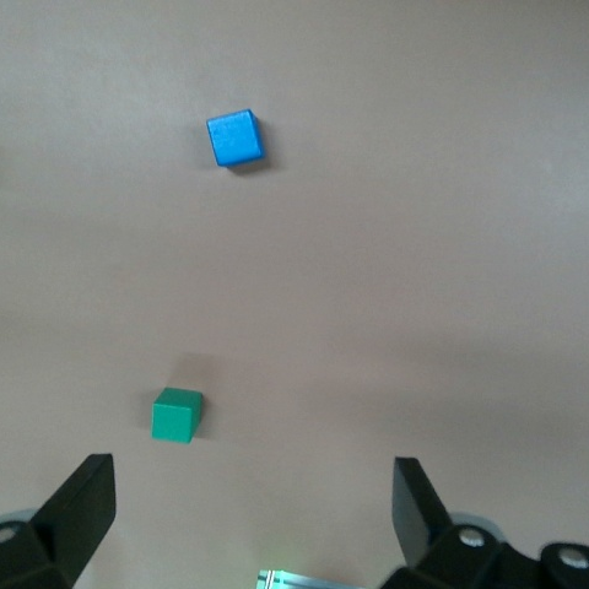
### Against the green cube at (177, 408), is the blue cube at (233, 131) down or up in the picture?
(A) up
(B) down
A

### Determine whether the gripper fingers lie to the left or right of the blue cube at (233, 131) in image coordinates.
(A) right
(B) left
A

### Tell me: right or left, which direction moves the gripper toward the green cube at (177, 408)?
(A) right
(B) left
B

